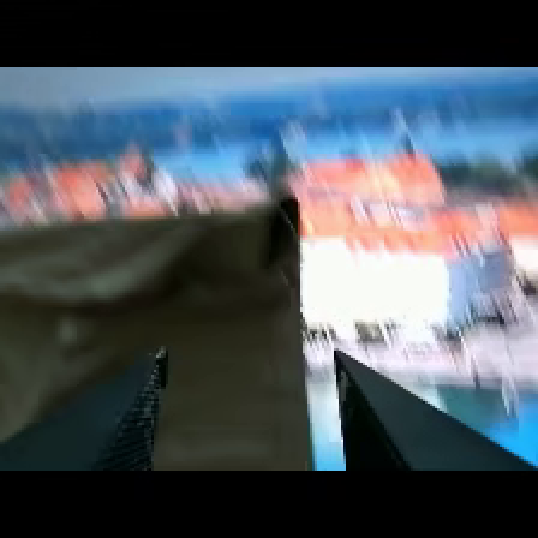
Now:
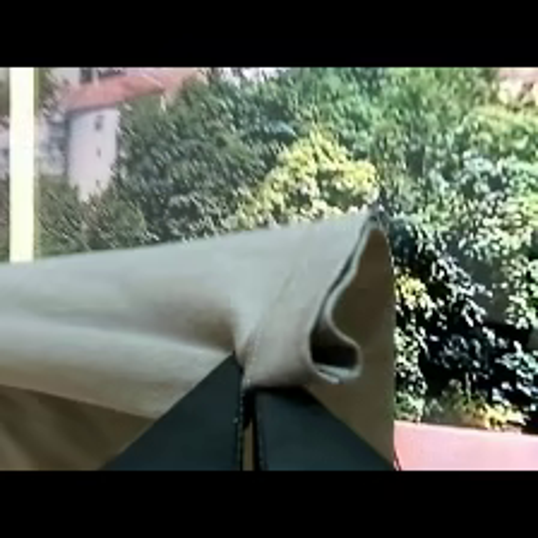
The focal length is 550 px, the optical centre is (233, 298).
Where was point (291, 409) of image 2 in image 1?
on the gripper
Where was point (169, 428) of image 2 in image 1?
on the gripper
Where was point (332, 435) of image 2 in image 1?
on the gripper
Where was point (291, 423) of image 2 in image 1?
on the gripper
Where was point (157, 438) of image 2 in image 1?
on the gripper
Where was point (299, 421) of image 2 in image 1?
on the gripper
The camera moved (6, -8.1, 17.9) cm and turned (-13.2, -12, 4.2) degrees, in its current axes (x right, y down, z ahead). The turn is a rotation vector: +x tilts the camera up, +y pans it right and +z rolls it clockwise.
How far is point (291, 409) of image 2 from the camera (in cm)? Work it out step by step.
In image 1: it moves with the camera, so can't triangulate
Depth ≈ 12.3 cm
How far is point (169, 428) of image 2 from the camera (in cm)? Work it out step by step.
In image 1: it moves with the camera, so can't triangulate
Depth ≈ 11.3 cm
